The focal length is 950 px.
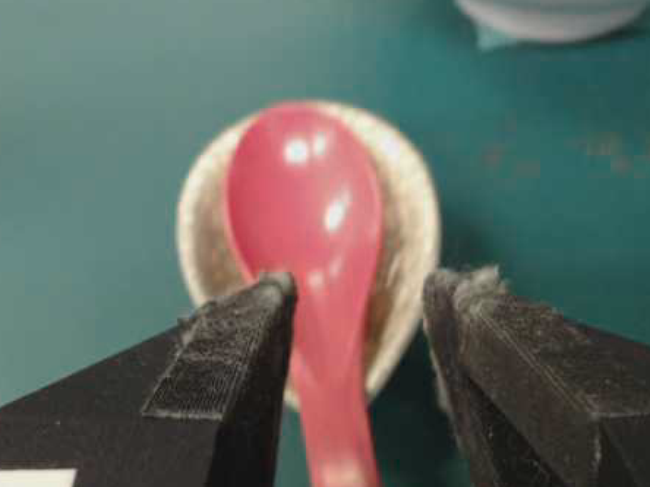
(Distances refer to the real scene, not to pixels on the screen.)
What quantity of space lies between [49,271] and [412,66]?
0.128 metres

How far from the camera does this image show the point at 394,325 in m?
0.217

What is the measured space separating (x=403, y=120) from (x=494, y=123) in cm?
2.7

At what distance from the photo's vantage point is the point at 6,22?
328 millimetres

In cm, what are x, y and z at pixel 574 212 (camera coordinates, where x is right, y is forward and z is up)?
(6.8, 26.1, 0.8)

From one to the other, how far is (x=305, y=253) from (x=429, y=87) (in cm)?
8.8

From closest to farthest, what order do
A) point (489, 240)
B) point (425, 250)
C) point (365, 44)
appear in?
point (425, 250) → point (489, 240) → point (365, 44)

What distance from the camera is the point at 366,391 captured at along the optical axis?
20.1cm

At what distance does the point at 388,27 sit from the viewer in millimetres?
315

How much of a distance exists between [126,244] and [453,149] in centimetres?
9.8

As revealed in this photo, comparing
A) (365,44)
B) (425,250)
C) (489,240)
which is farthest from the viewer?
(365,44)

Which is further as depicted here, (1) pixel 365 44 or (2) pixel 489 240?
(1) pixel 365 44

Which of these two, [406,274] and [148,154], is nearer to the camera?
[406,274]

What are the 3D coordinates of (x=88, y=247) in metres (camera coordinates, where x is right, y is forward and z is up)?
(-0.066, 0.264, -0.001)

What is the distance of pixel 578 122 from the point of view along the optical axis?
283 mm

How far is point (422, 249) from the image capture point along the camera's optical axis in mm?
223

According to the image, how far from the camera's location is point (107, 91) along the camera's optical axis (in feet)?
0.997

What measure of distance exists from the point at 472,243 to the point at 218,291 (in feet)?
0.236

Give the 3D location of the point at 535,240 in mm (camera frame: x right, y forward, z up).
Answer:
(56, 256, 1)

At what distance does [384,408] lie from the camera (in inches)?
8.93

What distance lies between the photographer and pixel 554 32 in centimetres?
29.4

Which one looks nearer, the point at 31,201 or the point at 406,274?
the point at 406,274
